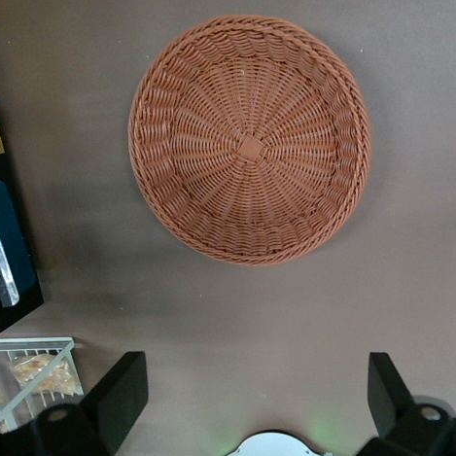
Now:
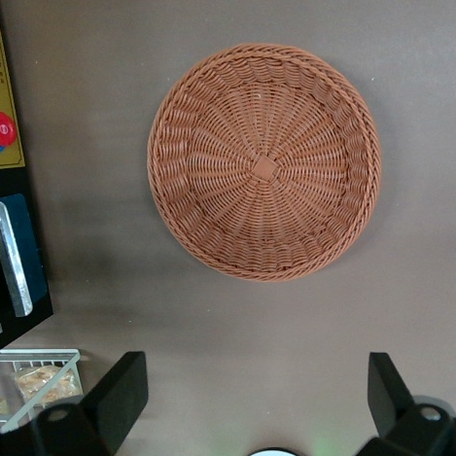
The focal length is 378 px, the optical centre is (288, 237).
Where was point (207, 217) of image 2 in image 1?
[194, 200]
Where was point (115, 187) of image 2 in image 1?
[99, 172]
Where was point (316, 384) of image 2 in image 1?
[312, 367]
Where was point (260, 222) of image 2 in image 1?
[248, 204]
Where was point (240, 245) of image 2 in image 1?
[229, 229]
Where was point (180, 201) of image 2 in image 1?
[165, 185]
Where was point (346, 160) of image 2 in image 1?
[335, 138]
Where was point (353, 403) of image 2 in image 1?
[349, 385]
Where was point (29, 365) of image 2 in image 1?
[24, 353]
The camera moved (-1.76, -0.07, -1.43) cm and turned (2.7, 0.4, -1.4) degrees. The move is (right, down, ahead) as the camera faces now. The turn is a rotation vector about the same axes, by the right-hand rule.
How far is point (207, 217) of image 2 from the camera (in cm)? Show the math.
Match in image 1: (194, 200)
Lens distortion: small
With the camera's turn undone = (194, 200) rotated by (-2.7, -0.4, 1.4) degrees = (192, 216)
Parallax in x = 192 - 207 = -15 px
Pixels from centre = 192 - 288 = -96 px
Depth = (focal length * move right - pixels from centre * move ahead) / parallax = (378 * (-1.76) - (-96) * (-1.43)) / (-15) = (-665.28 - 137.28) / (-15) = -802.56 / (-15) = 53.5 cm
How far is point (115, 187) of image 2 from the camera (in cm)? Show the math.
Match in image 1: (99, 172)
Lens distortion: small
With the camera's turn undone = (99, 172) rotated by (-2.7, -0.4, 1.4) degrees = (98, 185)
Parallax in x = 98 - 115 = -17 px
Pixels from centre = 98 - 288 = -190 px
Depth = (focal length * move right - pixels from centre * move ahead) / parallax = (378 * (-1.76) - (-190) * (-1.43)) / (-17) = (-665.28 - 271.7) / (-17) = -936.98 / (-17) = 55.1 cm
